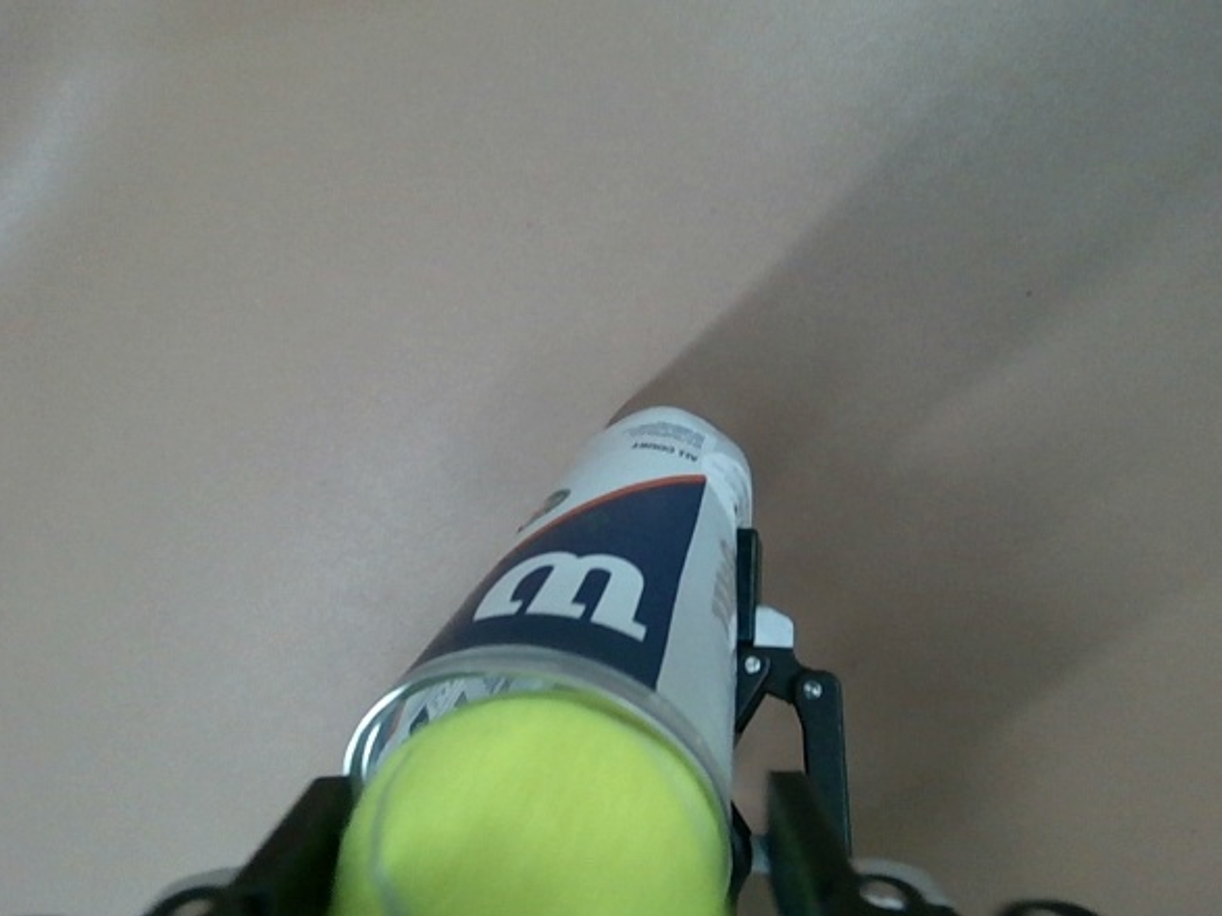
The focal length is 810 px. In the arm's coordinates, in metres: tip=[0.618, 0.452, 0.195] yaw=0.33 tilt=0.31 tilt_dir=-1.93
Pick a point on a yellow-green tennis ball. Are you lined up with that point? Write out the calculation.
Yellow-green tennis ball: pixel (538, 854)
Where the gripper would land: (677, 485)
Error right in the picture ≈ 0.008 m (measured parallel to the ground, though from here the point appears left of the landing spot)
Error up in the picture ≈ 0.024 m (measured parallel to the ground, though from here the point appears below the landing spot)
Picture right, in the arm's axes = (cos(yaw), sin(yaw)) = (cos(0.33), sin(0.33)) = (0.946, 0.324)
Picture up, in the arm's axes = (-sin(yaw), cos(yaw)) = (-0.324, 0.946)
Move = error right · picture right + error up · picture up = 0.008 · (0.946, 0.324) + 0.024 · (-0.324, 0.946) = (0.000, 0.025) m
Target = tip + move = (0.618, 0.452) + (0.000, 0.025) = (0.618, 0.477) m
Length of the move = √(0.000² + 0.025²) = 0.025 m
Lined up (within 0.02 m)? 0.025 ≥ 0.02, so no
